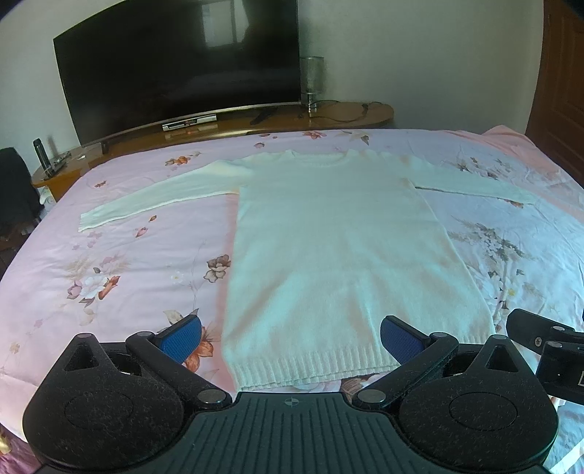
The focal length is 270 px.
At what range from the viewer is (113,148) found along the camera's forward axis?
3.687 ft

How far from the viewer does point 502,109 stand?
4.201 feet

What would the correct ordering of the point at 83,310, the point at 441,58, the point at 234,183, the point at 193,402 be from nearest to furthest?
the point at 193,402 < the point at 83,310 < the point at 234,183 < the point at 441,58

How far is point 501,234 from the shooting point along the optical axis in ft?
1.425

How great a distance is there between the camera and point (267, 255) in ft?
1.349

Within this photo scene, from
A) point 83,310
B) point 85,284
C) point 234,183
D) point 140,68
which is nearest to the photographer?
point 83,310

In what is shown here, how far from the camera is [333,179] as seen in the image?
569 millimetres

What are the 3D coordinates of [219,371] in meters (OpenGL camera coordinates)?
(-0.082, -0.137, -0.285)

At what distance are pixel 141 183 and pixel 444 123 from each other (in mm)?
1709

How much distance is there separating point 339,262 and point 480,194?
443 mm

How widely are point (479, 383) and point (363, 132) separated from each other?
85.2cm

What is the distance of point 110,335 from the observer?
0.309m

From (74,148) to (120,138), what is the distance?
554mm

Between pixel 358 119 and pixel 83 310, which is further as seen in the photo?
pixel 358 119

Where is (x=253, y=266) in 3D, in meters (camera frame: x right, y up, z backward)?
(-0.055, -0.021, -0.395)

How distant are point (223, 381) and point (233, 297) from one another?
0.118m

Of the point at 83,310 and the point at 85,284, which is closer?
the point at 83,310

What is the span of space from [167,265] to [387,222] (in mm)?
378

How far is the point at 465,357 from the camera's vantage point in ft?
0.265

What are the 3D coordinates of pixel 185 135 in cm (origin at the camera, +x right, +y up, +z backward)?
(-49.4, 54.4, -112.3)

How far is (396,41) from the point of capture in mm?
1075

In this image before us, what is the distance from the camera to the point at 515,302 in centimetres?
32.1

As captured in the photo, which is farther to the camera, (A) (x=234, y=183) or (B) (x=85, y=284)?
(A) (x=234, y=183)
